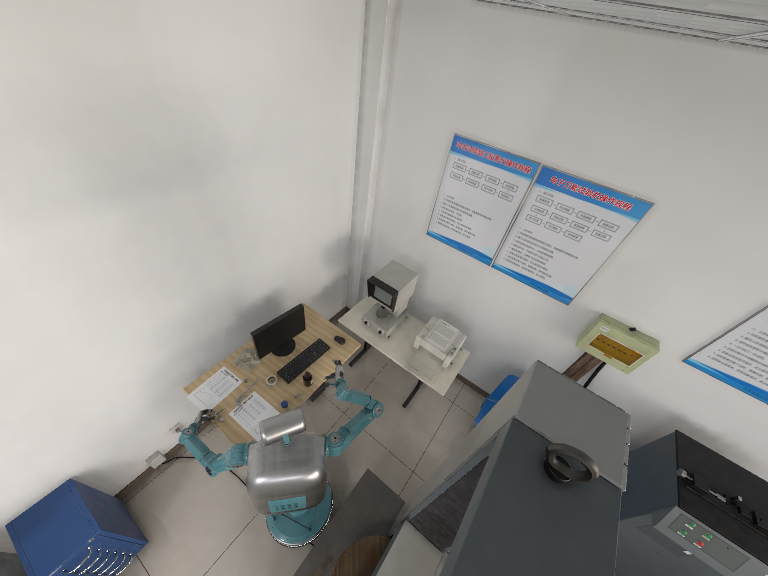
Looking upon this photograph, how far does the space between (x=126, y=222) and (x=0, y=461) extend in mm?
1323

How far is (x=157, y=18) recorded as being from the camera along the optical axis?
110.6 cm

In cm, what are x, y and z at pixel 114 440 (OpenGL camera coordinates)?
(-173.5, -98.2, -189.5)

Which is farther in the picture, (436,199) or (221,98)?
(436,199)

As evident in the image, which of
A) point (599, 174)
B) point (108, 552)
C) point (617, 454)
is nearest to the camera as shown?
point (617, 454)

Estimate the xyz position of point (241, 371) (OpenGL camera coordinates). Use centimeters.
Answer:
(-107.8, -63.2, -222.8)

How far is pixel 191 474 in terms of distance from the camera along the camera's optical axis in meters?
2.349

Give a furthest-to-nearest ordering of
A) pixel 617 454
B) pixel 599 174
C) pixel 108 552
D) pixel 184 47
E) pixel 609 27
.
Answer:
pixel 108 552
pixel 599 174
pixel 609 27
pixel 184 47
pixel 617 454

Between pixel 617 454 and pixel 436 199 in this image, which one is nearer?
pixel 617 454

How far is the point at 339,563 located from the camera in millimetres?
1673

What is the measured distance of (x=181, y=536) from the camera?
208.8cm

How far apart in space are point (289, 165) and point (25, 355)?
5.221 ft

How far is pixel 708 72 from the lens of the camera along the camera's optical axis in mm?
1237

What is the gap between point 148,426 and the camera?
81.43 inches

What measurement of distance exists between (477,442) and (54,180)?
1738 millimetres

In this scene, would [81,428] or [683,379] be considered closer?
[81,428]

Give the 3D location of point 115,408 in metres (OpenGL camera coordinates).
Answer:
(-1.629, -0.731, -1.786)

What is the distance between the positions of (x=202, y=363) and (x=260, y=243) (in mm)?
1006

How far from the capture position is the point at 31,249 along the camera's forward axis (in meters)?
1.142

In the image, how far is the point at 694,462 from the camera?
174.0 centimetres

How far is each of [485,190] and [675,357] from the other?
161.1cm

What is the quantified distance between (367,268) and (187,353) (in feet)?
5.941

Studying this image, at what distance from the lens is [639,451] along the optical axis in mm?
2082
